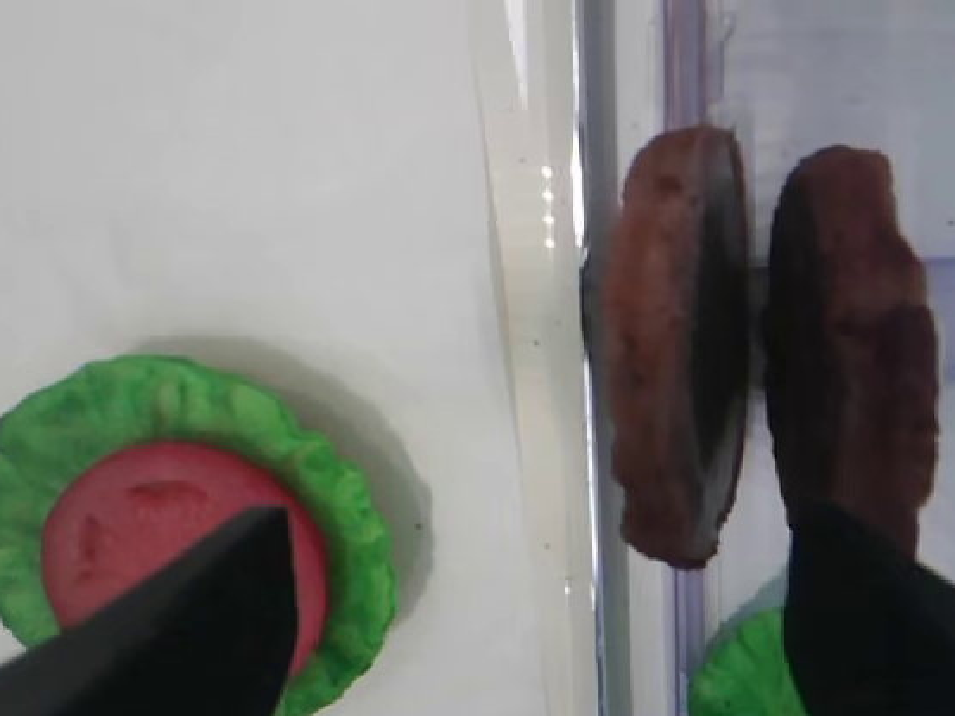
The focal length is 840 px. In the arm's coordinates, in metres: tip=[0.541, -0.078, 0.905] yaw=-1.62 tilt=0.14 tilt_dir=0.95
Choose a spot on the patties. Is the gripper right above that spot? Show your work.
Patties: pixel (676, 364)
Going straight down, the gripper lands at: (586, 352)
Error right in the image ≈ 0.020 m
Error up in the image ≈ 0.020 m
Image right, in the arm's axes = (cos(yaw), sin(yaw)) = (cos(-1.62), sin(-1.62)) = (-0.049, -0.999)
Image up, in the arm's axes = (-sin(yaw), cos(yaw)) = (0.999, -0.049)
Move = error right * image right + error up * image up = 0.020 * (-0.049, -0.999) + 0.020 * (0.999, -0.049) = (0.019, -0.021) m
Goal = tip + move = (0.541, -0.078) + (0.019, -0.021) = (0.560, -0.099) m
Length of the move = sqrt(0.019^2 + (-0.021)^2) = 0.028 m
Lined up (within 0.02 m)? 0.028 >= 0.02, so no
